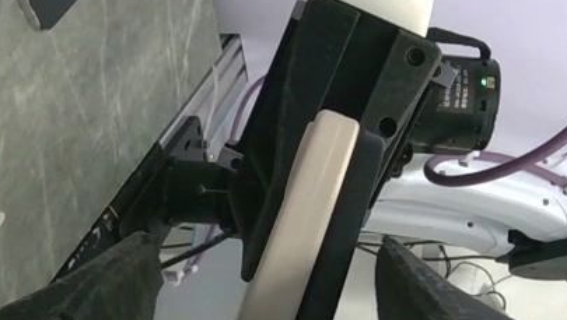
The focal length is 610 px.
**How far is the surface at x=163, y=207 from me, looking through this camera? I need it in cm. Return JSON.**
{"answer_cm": 60.2}

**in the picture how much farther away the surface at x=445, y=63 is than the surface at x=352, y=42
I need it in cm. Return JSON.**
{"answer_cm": 8.4}

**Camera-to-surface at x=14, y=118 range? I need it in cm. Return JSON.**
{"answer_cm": 40.2}

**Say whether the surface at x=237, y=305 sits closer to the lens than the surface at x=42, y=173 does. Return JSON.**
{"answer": false}

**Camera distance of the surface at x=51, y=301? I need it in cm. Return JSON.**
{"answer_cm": 9.7}

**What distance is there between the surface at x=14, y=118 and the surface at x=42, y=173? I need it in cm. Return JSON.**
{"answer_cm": 4.8}

